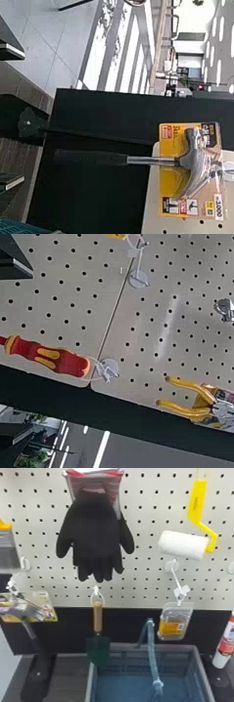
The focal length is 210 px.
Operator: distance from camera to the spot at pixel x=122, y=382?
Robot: 37.6 centimeters.
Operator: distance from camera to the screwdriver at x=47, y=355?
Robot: 25.9 centimeters.
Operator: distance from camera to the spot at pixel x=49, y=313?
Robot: 35.1 centimeters.
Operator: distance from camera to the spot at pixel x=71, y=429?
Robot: 49.4 centimeters.
